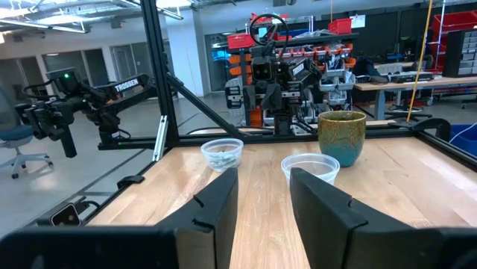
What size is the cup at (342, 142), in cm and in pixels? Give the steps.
True size ≈ 12.6 cm
Edge pixels: (342, 111), (342, 166)
Size in pixels = 166 - 111 = 55 px
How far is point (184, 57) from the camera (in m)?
5.491
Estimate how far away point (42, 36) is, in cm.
501.7
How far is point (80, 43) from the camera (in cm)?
513.2
